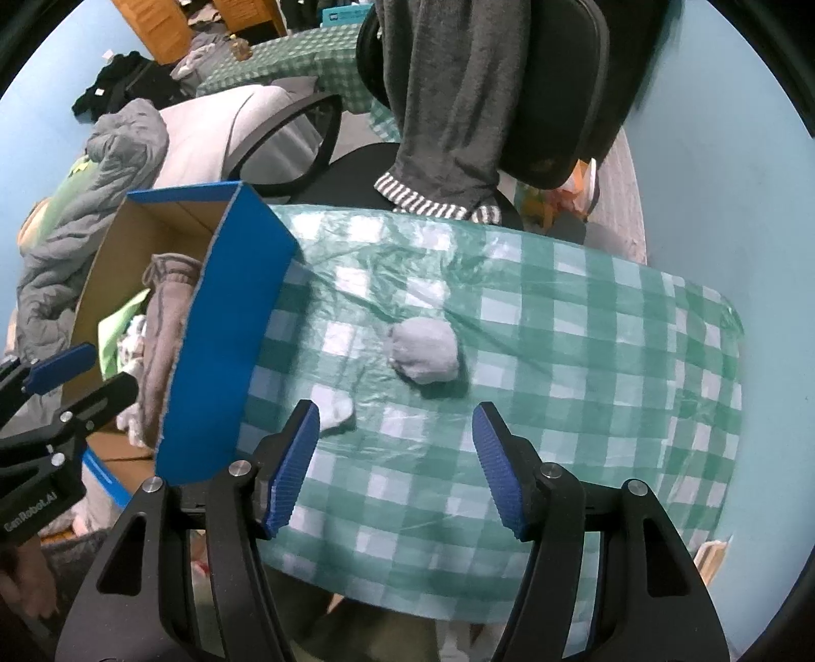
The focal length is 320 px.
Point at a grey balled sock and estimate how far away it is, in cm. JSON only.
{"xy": [423, 346], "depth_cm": 22.6}
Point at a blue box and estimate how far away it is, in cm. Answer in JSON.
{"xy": [222, 224], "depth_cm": 19.9}
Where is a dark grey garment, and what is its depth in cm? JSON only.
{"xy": [454, 86], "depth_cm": 38.5}
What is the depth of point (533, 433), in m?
0.240
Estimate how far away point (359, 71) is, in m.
0.450
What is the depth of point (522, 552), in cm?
21.3
